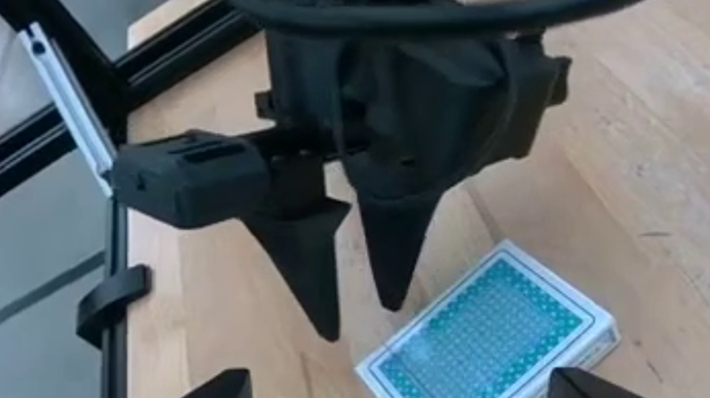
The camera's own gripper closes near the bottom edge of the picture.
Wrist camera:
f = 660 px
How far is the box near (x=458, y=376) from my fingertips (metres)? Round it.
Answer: 0.17
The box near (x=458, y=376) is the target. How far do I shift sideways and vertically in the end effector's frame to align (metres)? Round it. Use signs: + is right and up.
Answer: 0.04, -0.08
